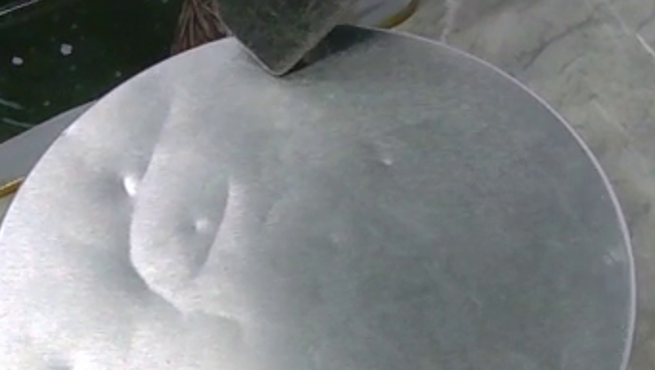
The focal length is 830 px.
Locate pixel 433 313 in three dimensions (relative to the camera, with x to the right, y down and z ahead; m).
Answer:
(0.013, 0.015, 0.097)

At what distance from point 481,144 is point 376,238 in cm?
2.0

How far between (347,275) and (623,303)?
3.3cm

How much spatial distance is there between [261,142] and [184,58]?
0.020m

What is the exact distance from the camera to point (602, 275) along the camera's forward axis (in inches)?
3.86

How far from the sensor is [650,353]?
160mm

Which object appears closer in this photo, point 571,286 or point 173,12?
point 571,286

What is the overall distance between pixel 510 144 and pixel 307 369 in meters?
0.041

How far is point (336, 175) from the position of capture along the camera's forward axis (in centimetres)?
11.0

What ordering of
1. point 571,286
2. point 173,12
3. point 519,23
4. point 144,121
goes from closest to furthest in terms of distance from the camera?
point 571,286 → point 144,121 → point 173,12 → point 519,23

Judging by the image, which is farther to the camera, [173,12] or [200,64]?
[173,12]

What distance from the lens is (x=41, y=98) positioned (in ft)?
0.614

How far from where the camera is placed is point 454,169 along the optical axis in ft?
0.358

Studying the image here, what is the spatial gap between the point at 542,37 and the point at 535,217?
0.124 m

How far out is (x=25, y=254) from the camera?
10.6 centimetres

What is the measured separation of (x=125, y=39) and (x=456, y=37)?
8.4 cm

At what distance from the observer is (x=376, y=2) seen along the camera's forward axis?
0.218 m

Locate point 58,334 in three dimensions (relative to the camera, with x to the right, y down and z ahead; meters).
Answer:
(-0.032, 0.018, 0.099)

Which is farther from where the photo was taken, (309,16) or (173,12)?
(173,12)

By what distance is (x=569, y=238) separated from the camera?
101 mm

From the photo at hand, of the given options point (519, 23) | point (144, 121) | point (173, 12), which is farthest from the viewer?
point (519, 23)

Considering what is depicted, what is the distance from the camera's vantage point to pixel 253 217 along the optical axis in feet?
0.350

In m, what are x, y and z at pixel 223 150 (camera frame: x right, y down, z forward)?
(-0.014, -0.004, 0.114)
